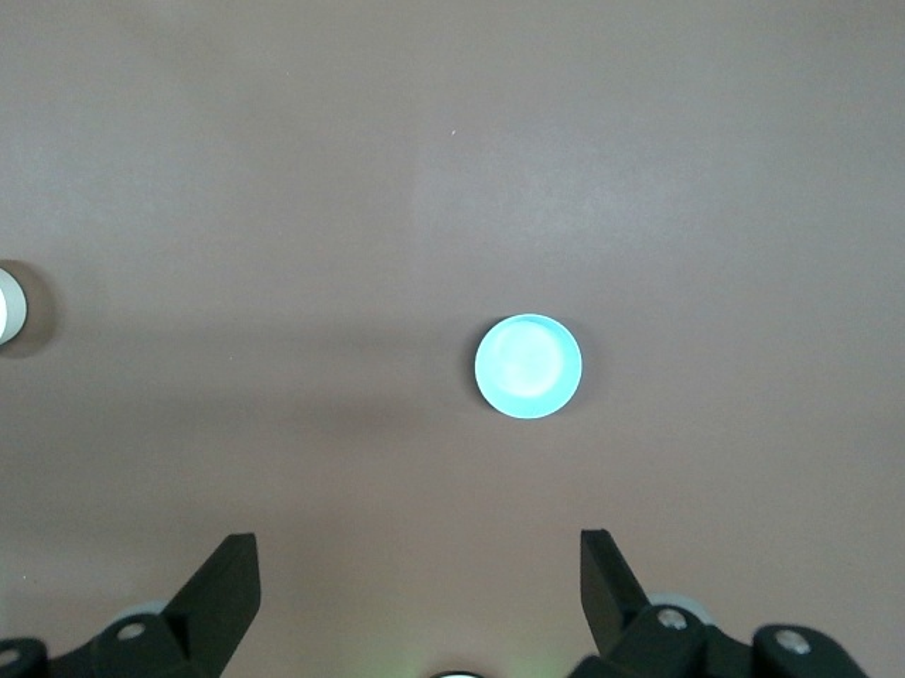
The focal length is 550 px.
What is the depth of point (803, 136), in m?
0.612
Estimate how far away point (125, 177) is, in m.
0.638
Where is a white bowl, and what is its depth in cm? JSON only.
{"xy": [12, 305], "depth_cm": 61.6}
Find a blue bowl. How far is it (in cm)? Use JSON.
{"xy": [526, 365], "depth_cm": 65.1}
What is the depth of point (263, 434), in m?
0.681
